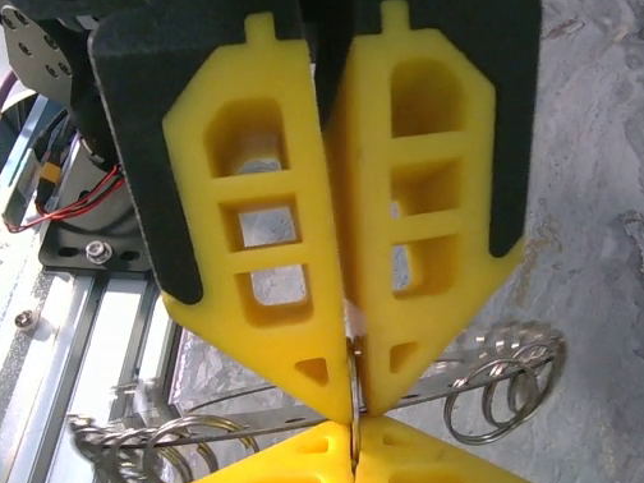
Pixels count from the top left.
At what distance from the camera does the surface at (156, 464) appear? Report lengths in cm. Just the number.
23.8
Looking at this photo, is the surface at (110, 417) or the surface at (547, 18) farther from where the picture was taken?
surface at (547, 18)
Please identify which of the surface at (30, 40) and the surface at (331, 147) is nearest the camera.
surface at (331, 147)
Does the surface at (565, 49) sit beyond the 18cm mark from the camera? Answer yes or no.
Yes.
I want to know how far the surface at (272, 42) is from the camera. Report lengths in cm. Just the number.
6.2
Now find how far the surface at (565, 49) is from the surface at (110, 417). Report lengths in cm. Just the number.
41.6
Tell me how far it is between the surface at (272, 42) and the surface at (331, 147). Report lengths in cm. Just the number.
2.0
